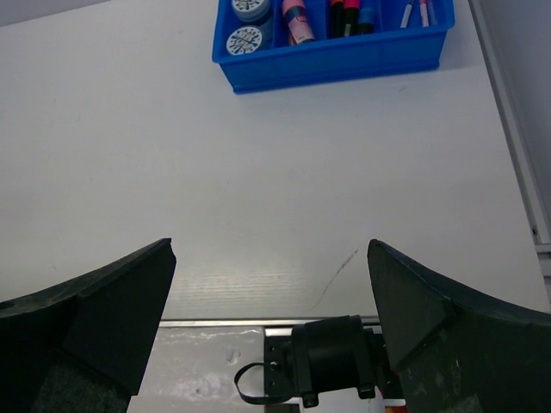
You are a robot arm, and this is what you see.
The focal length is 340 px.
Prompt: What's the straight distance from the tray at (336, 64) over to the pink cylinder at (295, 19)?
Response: 11.5 centimetres

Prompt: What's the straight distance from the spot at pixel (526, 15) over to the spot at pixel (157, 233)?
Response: 61.7 centimetres

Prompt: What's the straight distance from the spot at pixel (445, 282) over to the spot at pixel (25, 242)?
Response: 70.4 centimetres

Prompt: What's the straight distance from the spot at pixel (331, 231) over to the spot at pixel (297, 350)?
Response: 20.0 centimetres

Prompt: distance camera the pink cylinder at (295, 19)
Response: 55.3 centimetres

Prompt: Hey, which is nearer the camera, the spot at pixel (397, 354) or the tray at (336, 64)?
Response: The spot at pixel (397, 354)

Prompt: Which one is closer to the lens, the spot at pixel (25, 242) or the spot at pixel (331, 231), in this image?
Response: The spot at pixel (331, 231)

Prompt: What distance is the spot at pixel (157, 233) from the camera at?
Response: 53.2 centimetres

